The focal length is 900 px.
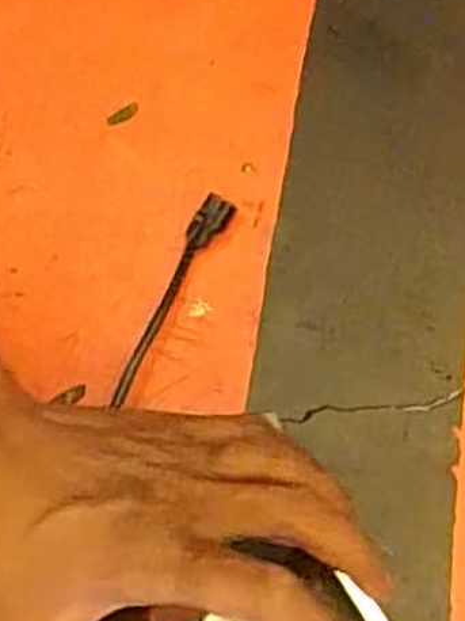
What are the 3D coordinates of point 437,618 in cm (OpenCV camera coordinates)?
(8.3, 12.2, 38.2)

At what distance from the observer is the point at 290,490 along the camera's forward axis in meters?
0.315

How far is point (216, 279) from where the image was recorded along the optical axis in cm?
42.1

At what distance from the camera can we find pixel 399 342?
412 millimetres

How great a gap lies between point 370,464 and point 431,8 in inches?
9.26

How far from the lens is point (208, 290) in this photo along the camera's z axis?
42.1cm

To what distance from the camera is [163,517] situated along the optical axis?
0.989 ft

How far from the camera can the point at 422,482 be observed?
0.397 m

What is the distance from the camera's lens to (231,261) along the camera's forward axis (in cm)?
42.1

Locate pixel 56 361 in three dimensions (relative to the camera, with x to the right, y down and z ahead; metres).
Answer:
(-0.079, 0.021, 0.424)

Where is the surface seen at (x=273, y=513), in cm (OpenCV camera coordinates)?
(1.4, 6.5, 30.9)

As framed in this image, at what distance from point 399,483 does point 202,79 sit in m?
0.217

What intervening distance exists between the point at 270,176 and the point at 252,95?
0.154 ft

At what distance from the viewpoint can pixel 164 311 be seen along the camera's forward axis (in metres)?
0.424

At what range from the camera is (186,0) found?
466 mm
